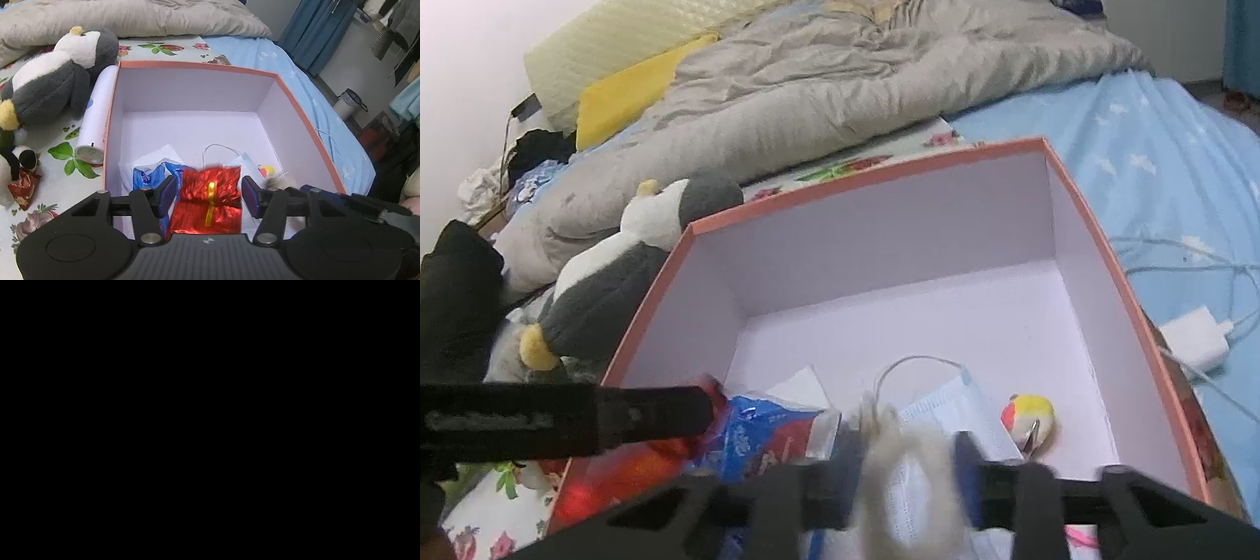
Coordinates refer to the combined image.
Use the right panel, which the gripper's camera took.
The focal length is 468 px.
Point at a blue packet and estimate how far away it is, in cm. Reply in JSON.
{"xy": [765, 431], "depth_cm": 27.4}
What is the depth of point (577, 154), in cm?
134.8
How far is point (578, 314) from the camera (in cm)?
37.5
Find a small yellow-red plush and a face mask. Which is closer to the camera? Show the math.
Small yellow-red plush: pixel (1027, 417), depth: about 27.3 cm
Face mask: pixel (942, 408), depth: about 30.7 cm
Depths: 27.3 < 30.7
Closer to the camera: small yellow-red plush
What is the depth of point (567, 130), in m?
1.499
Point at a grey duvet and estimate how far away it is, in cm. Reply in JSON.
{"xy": [873, 66], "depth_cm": 73.2}
